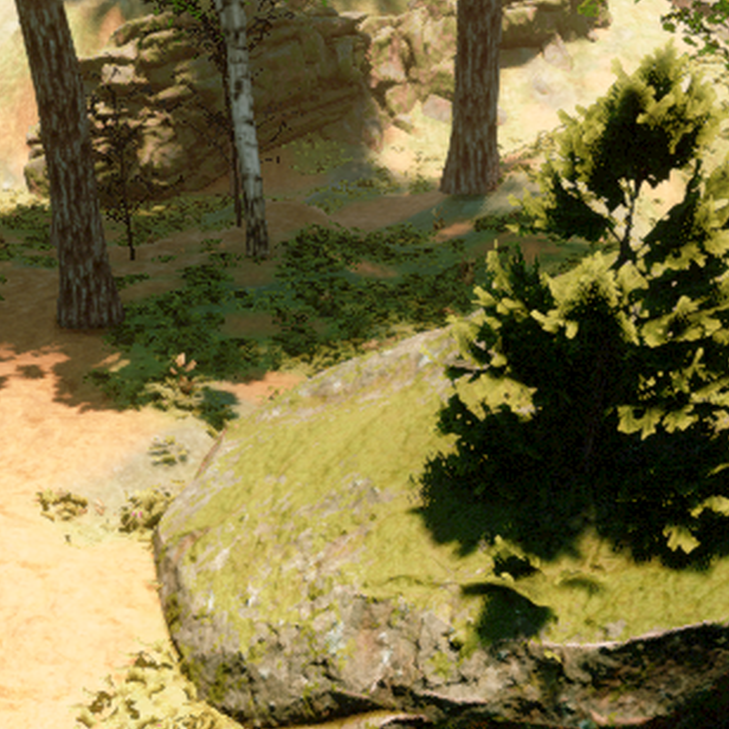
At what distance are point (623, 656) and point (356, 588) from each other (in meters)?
2.63

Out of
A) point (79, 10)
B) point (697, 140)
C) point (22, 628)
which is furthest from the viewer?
point (79, 10)

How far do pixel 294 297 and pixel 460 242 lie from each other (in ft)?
23.5

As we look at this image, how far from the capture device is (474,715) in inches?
265

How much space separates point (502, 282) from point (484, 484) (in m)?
1.94

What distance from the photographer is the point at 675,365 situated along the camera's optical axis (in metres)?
6.83

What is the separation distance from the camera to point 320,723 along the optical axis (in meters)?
7.56

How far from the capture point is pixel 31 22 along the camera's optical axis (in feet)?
51.3

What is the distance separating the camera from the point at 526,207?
749 centimetres

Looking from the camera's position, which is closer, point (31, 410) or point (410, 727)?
point (410, 727)

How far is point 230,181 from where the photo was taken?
3540 cm

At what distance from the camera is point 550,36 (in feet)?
135

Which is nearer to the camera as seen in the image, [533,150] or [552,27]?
[533,150]

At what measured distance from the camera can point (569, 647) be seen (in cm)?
651

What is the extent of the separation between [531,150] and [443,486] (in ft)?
89.1

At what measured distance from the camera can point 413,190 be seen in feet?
114

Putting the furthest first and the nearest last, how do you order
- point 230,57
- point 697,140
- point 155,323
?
1. point 230,57
2. point 155,323
3. point 697,140

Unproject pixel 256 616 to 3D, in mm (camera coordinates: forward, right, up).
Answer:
(8191, -1235, -2879)

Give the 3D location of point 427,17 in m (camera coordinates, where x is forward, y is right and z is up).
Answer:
(40.57, 2.61, 16.23)

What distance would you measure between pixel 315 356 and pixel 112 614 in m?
8.39

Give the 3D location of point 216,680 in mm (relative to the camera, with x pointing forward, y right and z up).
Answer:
(8239, -1731, -3697)

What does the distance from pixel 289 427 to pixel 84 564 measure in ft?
12.0

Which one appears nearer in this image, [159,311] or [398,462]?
[398,462]
